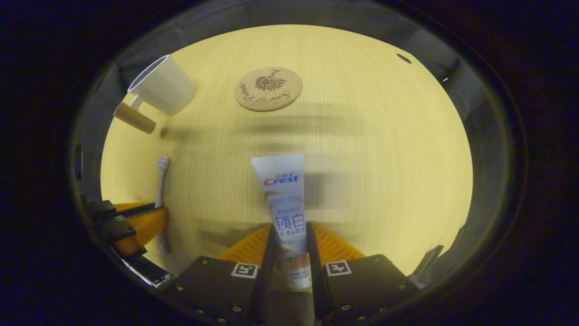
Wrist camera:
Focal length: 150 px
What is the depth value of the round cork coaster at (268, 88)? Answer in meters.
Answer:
Estimated at 0.15 m.
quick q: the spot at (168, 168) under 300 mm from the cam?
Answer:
Yes.
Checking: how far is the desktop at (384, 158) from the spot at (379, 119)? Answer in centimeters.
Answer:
6 cm
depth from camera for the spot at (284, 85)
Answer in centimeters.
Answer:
About 15 cm from the camera.
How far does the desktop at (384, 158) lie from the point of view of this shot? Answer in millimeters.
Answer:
That's 143 mm.
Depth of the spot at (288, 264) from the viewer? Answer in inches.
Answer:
4 in from the camera.
